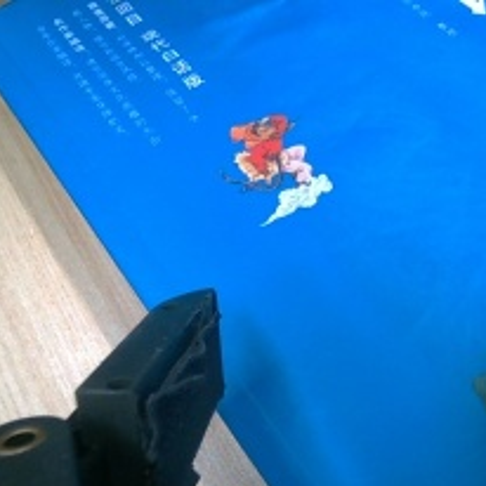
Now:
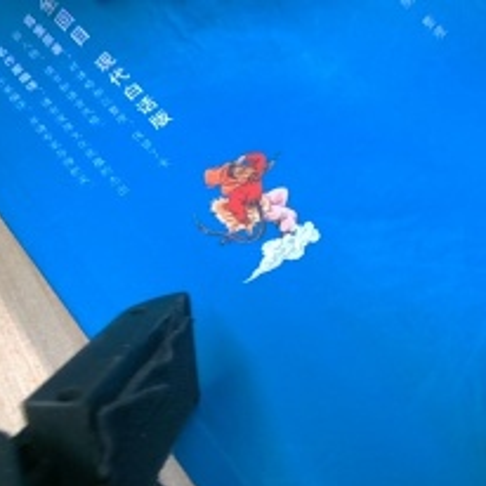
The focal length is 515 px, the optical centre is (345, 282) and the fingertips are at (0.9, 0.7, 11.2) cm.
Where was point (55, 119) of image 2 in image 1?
[97, 75]
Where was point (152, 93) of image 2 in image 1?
[187, 58]
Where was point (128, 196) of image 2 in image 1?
[159, 146]
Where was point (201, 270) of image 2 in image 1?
[223, 215]
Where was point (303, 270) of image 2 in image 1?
[315, 216]
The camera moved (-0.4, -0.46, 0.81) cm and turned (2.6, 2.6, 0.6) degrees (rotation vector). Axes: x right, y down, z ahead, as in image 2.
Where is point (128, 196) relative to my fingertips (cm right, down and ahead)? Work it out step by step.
Same point in image 1: (159, 146)
Lens distortion: too large to triangulate
Depth by eye ≈ 10.9 cm
Right of the camera = (x − centre x) × depth / focal length = (128 − 345) × 10.9 / 515 = -4.6 cm
Down from the camera = (y − centre y) × depth / focal length = (196 − 282) × 10.9 / 515 = -1.8 cm
From the fingertips = (right, down, depth) − fingertips = (-4.6, -1.8, 10.9) − (0.9, 0.7, 11.2) = (-5.5, -2.5, -0.3) cm
Between the fingers? no
